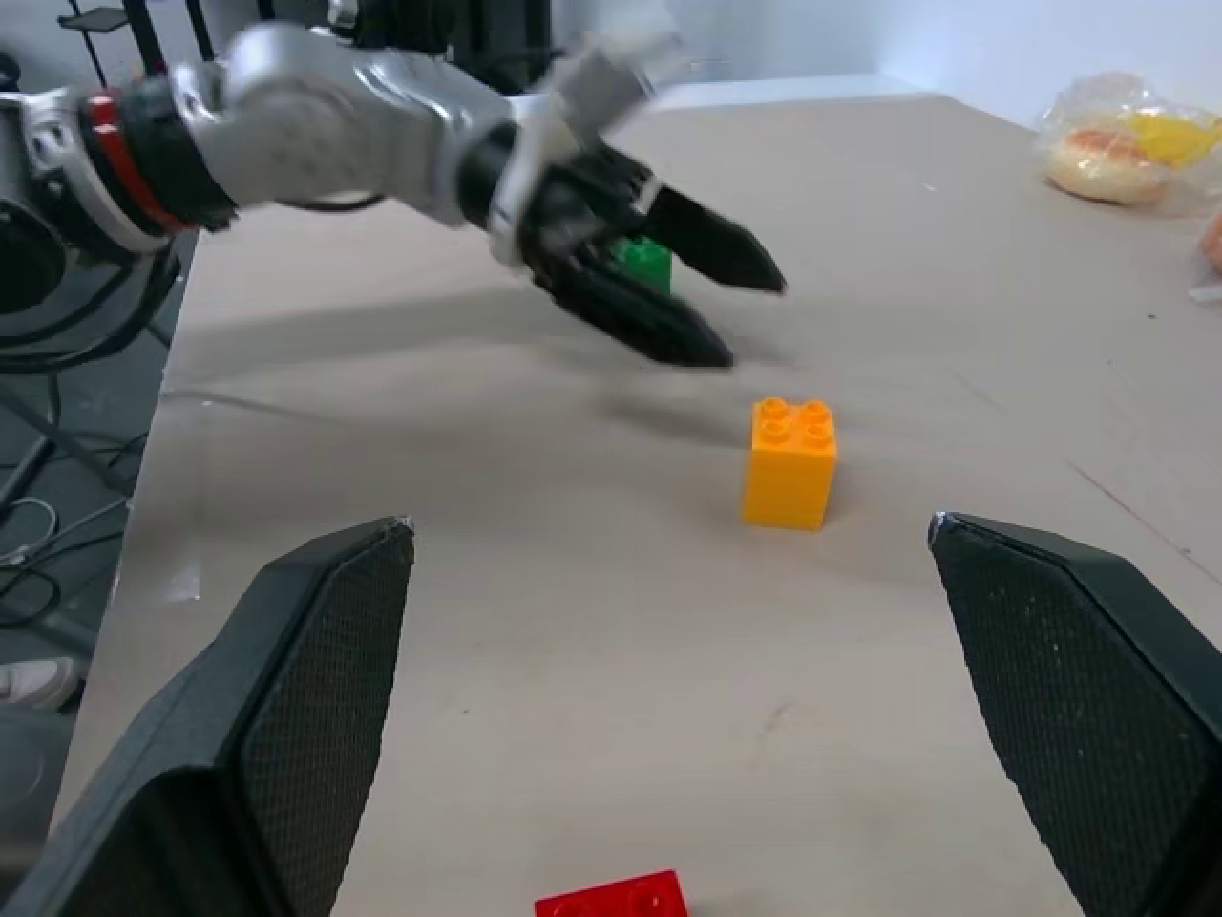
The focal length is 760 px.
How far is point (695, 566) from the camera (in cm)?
27.4
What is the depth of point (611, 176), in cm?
30.5
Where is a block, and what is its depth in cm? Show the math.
Location: (791, 463)
Endpoints: (785, 525), (798, 406)
Size in the image = sqrt((798 - 785)^2 + (525 - 406)^2) = 120 px
Real size: about 4.7 cm
Distance = focal length * real size / size in the image = 760 * 4.7 / 120 = 29.8 cm
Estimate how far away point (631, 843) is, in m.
0.195
